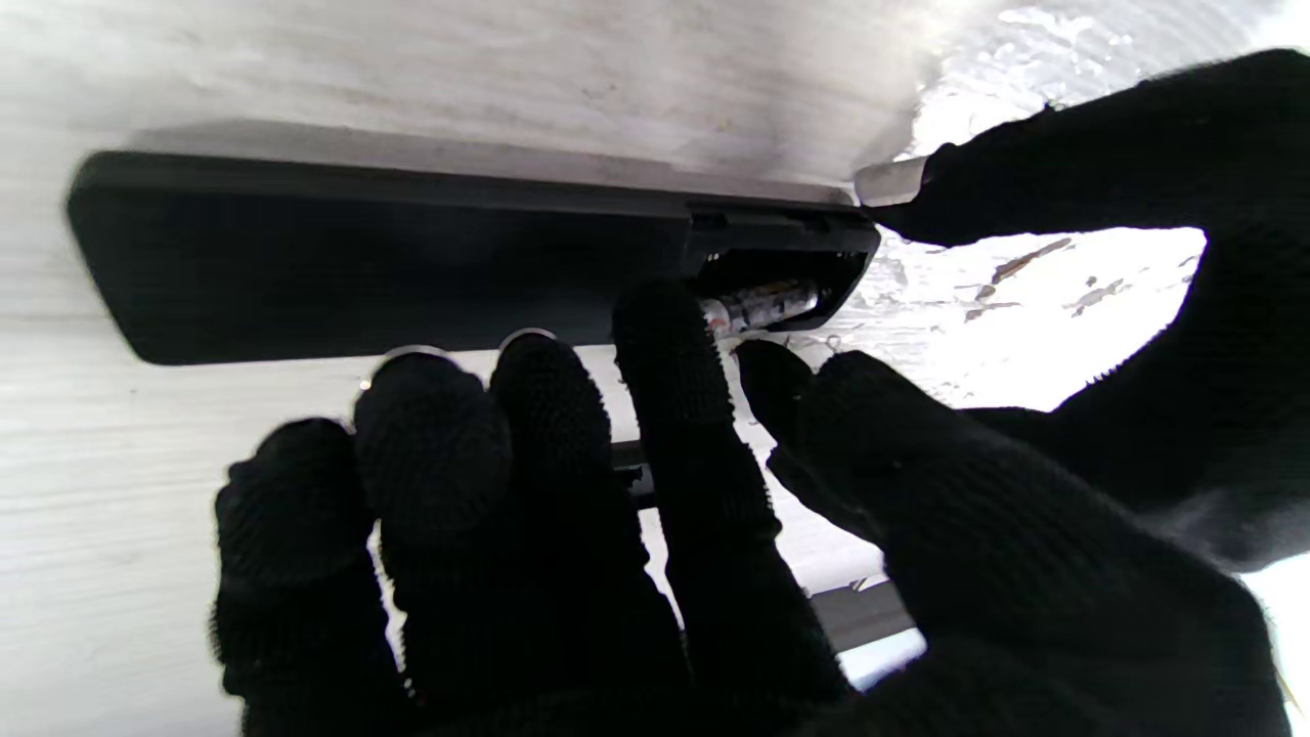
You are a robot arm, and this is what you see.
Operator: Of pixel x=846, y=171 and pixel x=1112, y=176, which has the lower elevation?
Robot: Pixel x=846, y=171
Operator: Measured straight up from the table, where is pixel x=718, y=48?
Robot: 0.000 metres
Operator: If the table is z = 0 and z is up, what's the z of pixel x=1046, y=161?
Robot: 0.039 metres
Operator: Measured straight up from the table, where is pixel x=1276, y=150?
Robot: 0.061 metres
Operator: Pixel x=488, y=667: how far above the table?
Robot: 0.075 metres
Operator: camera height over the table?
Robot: 0.095 metres
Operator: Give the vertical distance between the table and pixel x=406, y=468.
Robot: 0.055 metres
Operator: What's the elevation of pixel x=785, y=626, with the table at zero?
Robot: 0.081 metres
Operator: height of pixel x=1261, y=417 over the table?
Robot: 0.084 metres
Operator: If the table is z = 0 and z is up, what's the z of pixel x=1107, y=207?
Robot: 0.051 metres
